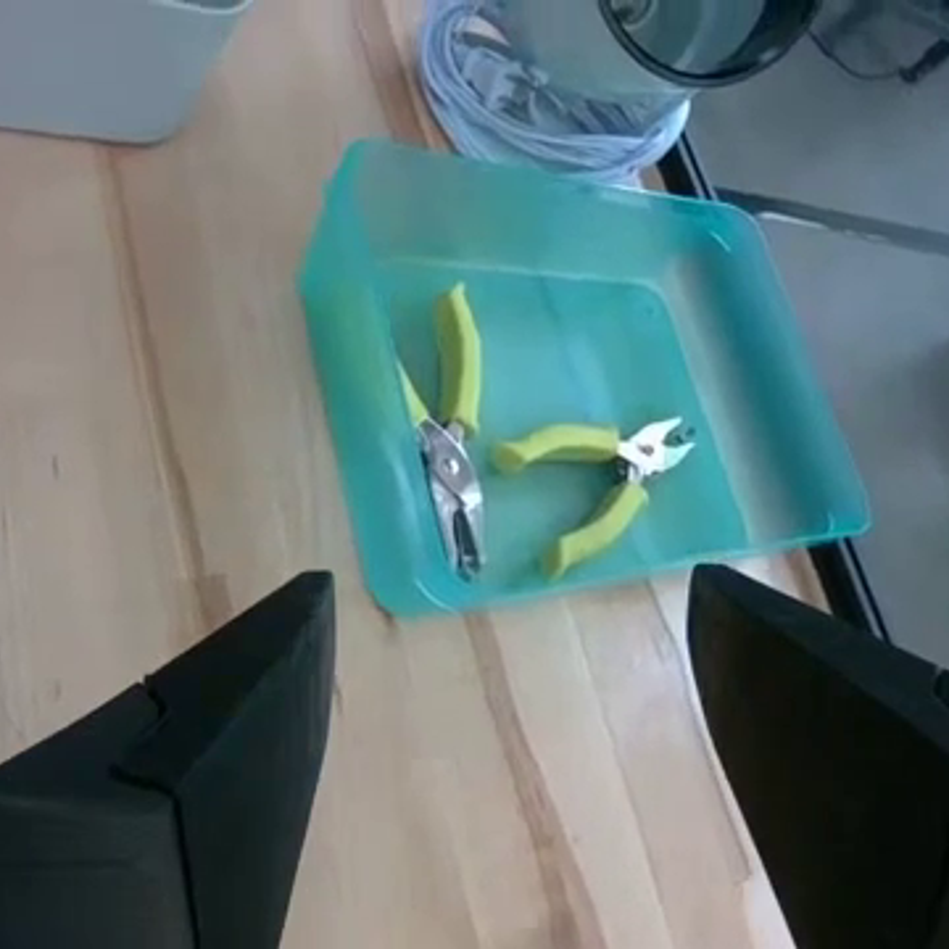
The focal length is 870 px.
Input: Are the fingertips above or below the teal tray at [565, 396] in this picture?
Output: Below.
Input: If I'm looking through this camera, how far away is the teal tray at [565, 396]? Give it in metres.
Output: 0.435 metres.
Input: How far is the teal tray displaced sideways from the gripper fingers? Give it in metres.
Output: Right by 0.048 metres.
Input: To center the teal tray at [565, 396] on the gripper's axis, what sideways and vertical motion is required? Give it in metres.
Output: Right by 0.048 metres / down by 0.063 metres.
